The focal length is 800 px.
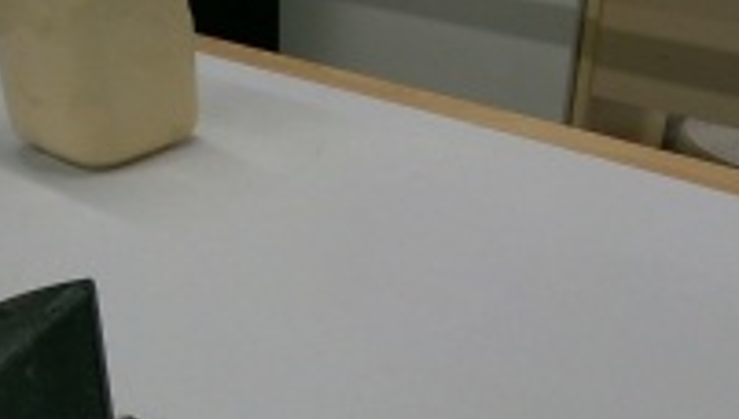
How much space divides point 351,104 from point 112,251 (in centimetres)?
23.3

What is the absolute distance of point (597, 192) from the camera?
41.4cm

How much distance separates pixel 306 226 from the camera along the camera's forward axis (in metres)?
0.372

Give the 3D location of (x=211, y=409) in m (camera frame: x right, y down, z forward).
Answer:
(-0.050, 0.064, 0.253)

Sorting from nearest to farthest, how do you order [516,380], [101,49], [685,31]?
[516,380], [101,49], [685,31]

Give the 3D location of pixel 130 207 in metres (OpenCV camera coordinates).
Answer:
(-0.112, 0.000, 0.387)

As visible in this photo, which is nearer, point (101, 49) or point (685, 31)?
point (101, 49)

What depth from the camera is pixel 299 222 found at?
37.7 cm

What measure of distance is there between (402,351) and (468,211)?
0.400 feet

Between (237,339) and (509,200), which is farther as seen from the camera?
(509,200)

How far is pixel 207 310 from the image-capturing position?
0.305m

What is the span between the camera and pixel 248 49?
694 millimetres

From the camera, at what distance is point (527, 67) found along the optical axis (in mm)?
1598

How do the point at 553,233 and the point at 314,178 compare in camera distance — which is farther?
the point at 314,178

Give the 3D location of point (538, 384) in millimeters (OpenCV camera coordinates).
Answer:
(58, 59, 266)

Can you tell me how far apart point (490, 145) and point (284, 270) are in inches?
7.31

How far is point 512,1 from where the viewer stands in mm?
1565

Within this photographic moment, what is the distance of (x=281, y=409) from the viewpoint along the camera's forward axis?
0.831ft

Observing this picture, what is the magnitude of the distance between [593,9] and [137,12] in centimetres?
126.5

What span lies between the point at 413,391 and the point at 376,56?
1.589m

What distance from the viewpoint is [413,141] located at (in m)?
0.474

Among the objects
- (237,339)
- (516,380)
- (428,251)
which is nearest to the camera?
(516,380)

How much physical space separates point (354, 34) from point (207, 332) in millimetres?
1578
